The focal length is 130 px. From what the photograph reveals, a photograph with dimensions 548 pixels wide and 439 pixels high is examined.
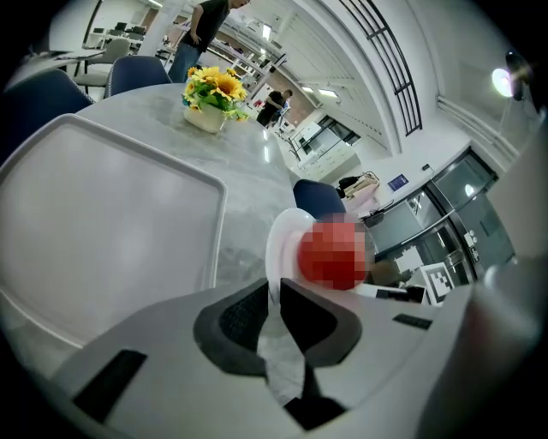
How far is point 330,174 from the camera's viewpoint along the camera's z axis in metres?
3.514

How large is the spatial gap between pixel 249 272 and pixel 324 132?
19.739 ft

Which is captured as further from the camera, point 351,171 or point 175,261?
point 351,171

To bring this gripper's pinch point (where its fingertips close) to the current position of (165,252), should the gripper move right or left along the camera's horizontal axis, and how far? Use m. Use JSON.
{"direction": "left", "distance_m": 0.140}

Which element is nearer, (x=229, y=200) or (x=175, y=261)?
(x=175, y=261)

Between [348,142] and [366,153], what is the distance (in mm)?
1036

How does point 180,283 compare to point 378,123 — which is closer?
point 180,283

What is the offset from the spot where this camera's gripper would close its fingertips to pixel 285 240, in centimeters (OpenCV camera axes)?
(0.5, -2.9, 2.5)

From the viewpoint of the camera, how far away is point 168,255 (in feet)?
0.425

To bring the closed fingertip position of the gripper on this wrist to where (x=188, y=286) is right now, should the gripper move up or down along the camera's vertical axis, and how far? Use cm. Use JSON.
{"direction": "down", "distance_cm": 2.9}

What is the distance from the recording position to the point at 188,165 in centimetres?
19.2

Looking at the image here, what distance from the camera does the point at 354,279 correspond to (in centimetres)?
10.9

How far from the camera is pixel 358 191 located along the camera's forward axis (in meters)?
2.597

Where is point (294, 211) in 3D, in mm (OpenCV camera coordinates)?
(24, -8, 150)

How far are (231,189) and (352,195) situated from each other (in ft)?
10.313

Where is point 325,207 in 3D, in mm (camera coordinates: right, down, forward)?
(299, -61, 703)

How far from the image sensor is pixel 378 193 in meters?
2.629

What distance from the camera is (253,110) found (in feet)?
12.624

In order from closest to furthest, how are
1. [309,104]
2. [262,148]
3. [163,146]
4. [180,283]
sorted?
1. [180,283]
2. [163,146]
3. [262,148]
4. [309,104]

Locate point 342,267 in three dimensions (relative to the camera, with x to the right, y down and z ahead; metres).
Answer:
(0.065, 0.047, 0.109)

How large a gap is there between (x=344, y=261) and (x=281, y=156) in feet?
2.157

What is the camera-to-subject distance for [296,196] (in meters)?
0.854

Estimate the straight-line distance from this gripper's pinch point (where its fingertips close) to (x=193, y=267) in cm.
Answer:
11.6

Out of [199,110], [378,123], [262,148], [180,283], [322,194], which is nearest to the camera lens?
[180,283]

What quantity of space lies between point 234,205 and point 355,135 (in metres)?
5.438

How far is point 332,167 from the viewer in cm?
344.5

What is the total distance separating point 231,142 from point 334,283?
46.0 cm
